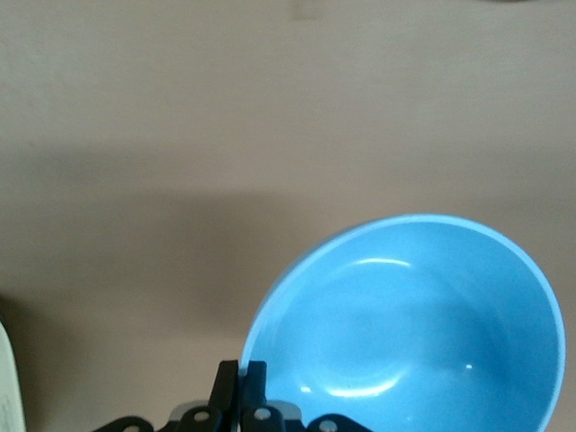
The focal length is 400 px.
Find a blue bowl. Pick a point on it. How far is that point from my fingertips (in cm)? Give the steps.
Where the fingertips would meet: pixel (243, 383), depth ≈ 16.4 cm
Blue bowl: pixel (416, 326), depth ≈ 18.7 cm
Ahead = object depth - fingertip depth = 18.7 - 16.4 = 2.3 cm
Right of the fingertips ≈ 8.0 cm
Down from the fingertips ≈ -1.8 cm
Distance = sqrt(ahead^2 + right^2 + down^2) = sqrt(2.3^2 + 8.0^2 + (-1.8)^2) = 8.5 cm
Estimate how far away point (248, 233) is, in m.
0.364
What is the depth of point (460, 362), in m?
0.181
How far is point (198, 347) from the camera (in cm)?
40.0
